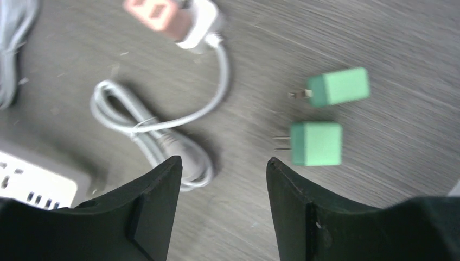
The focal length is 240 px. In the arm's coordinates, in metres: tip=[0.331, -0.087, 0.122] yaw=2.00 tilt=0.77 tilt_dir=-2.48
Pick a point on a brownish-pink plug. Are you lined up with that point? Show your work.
Brownish-pink plug: pixel (166, 19)
Spot straight below the gripper: (245, 136)
Offset right in the picture ≈ -0.054 m
Offset up in the picture ≈ 0.103 m
Picture right, in the arm's axes = (cos(yaw), sin(yaw)) = (cos(2.00), sin(2.00)) = (-0.416, 0.909)
Picture up, in the arm's axes = (-sin(yaw), cos(yaw)) = (-0.909, -0.416)
Move = offset right * picture right + offset up * picture up = -0.054 * (-0.416, 0.909) + 0.103 * (-0.909, -0.416) = (-0.071, -0.092) m
Target = tip + move = (0.331, -0.087) + (-0.071, -0.092) = (0.260, -0.179) m
Length of the move = sqrt((-0.071)^2 + (-0.092)^2) = 0.116 m
Lined up (within 0.02 m)? 0.116 >= 0.02, so no
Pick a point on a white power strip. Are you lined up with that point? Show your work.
White power strip: pixel (40, 182)
Spot straight below the gripper: (245, 136)
Offset right in the picture ≈ -0.239 m
Offset up in the picture ≈ -0.056 m
Picture right, in the arm's axes = (cos(yaw), sin(yaw)) = (cos(2.00), sin(2.00)) = (-0.416, 0.909)
Picture up, in the arm's axes = (-sin(yaw), cos(yaw)) = (-0.909, -0.416)
Move = offset right * picture right + offset up * picture up = -0.239 * (-0.416, 0.909) + (-0.056) * (-0.909, -0.416) = (0.150, -0.194) m
Target = tip + move = (0.331, -0.087) + (0.150, -0.194) = (0.481, -0.281) m
Length of the move = sqrt(0.150^2 + (-0.194)^2) = 0.245 m
Lined up (within 0.02 m)? 0.245 >= 0.02, so no
